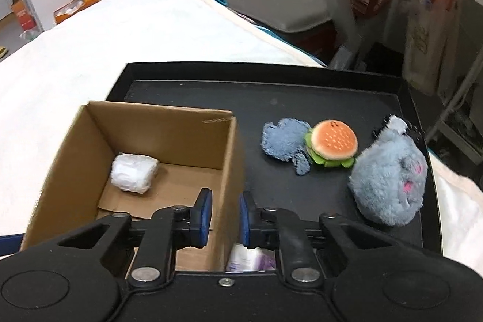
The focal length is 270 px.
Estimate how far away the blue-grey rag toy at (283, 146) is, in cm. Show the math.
Physical size ≈ 5.0 cm
Edge pixels: (261, 147), (305, 146)
Size in pixels = √((305 - 261)² + (147 - 146)²) = 44 px
Distance from the camera = focal length × physical size / size in pixels = 270 × 5.0 / 44 = 30.7 cm
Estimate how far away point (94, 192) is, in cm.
26.3
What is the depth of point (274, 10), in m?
0.560
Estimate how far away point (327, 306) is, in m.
0.045
